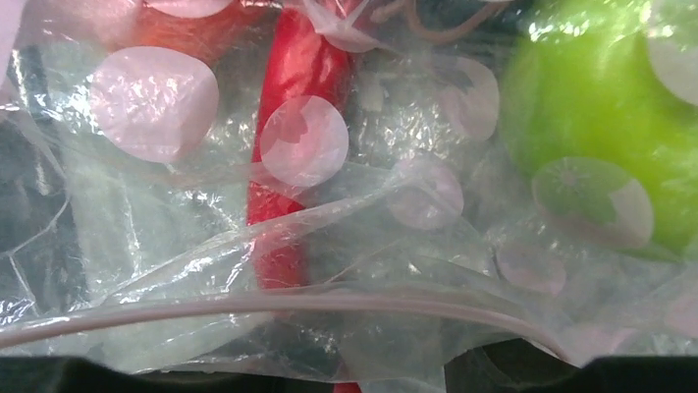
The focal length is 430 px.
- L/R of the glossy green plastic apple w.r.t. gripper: right
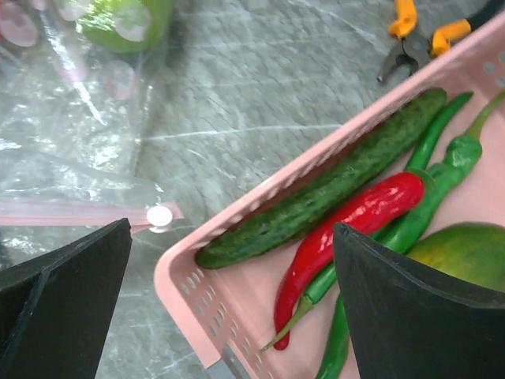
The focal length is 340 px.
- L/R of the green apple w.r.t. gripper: left
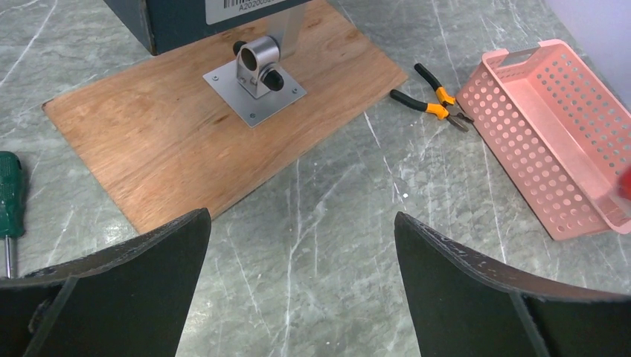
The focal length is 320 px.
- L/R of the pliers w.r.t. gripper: right
